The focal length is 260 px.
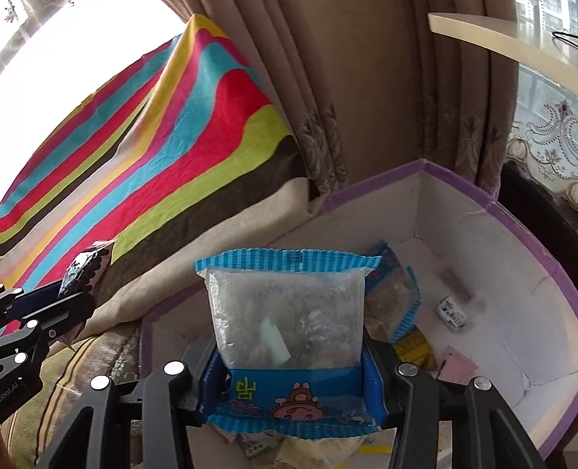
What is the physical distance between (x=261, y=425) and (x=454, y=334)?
0.219 metres

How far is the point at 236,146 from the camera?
0.249 m

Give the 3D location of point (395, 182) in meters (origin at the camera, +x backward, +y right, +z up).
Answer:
(-0.216, 0.095, 0.048)

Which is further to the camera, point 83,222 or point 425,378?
point 83,222

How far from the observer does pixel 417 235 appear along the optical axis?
28.5cm

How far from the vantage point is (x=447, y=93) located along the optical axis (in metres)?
0.495

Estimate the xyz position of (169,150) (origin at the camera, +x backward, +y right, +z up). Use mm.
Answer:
(-315, -162, 117)

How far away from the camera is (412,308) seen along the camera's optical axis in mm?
211

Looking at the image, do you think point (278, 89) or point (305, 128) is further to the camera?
point (305, 128)

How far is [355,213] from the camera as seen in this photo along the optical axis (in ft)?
0.750

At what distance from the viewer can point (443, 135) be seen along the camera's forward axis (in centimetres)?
60.8

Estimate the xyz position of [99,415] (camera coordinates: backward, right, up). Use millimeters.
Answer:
(-44, -53, -48)

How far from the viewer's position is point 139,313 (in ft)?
0.608

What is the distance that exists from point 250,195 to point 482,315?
25.6cm

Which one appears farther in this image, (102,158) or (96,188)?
(102,158)

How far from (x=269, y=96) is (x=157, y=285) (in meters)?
0.436

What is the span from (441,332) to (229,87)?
1.071 ft

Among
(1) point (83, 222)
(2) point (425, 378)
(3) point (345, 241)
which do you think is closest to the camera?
(2) point (425, 378)

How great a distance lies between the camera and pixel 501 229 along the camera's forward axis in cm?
16.1

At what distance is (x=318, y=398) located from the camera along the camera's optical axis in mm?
79

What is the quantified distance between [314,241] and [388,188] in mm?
83

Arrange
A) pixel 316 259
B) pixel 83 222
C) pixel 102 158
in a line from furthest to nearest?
1. pixel 102 158
2. pixel 83 222
3. pixel 316 259

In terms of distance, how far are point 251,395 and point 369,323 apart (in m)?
0.165
